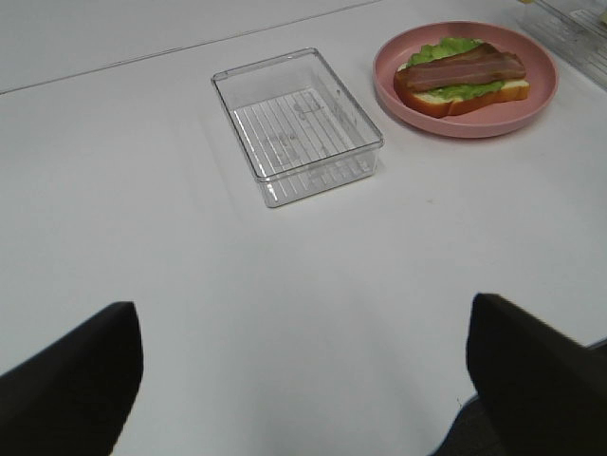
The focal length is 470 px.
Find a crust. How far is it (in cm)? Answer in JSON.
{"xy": [510, 92], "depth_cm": 53.9}
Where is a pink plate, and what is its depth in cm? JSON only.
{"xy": [503, 118], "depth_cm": 53.1}
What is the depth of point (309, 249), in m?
0.436
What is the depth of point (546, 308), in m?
0.384
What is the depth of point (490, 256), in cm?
41.9
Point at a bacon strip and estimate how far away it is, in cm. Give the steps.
Pixel: (484, 66)
Edge pixels: (397, 76), (518, 58)
Span in the image = sqrt((518 - 397)^2 + (76 - 58)^2) = 122 px
Actual span: about 14.2 cm
Depth = focal length * actual span / span in the image = 470 * 14.2 / 122 = 54.7 cm
